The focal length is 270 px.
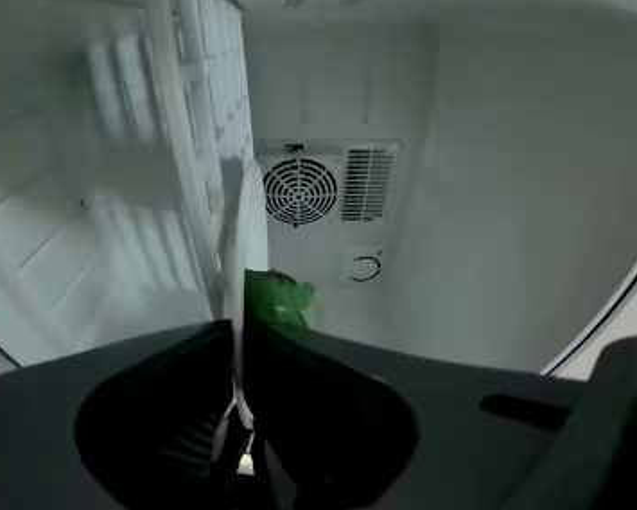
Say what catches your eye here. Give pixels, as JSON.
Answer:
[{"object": "plate", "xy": [235, 277]}, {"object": "green strawberry leaf", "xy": [275, 298]}, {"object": "wire shelf", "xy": [194, 133]}]

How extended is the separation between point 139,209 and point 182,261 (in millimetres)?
95

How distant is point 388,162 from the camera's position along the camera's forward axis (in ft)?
0.871

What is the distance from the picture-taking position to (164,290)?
1.188ft

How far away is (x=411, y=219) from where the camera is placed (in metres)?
0.309

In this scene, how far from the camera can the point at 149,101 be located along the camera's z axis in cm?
18.7

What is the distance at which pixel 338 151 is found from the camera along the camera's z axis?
0.251m

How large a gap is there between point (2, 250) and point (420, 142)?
0.390m

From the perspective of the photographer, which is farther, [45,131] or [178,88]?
[45,131]

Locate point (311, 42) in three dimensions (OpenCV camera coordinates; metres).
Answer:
(0.004, -0.170, 0.180)

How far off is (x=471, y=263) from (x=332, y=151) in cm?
15.3

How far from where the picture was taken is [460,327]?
238 mm

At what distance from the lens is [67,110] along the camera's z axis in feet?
0.541

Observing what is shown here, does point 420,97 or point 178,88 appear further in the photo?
point 420,97

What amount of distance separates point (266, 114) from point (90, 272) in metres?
0.271

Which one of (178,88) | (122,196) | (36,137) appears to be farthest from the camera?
(122,196)

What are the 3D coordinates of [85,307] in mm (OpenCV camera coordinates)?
(-256, 76, 239)

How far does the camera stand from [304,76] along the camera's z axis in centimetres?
19.9
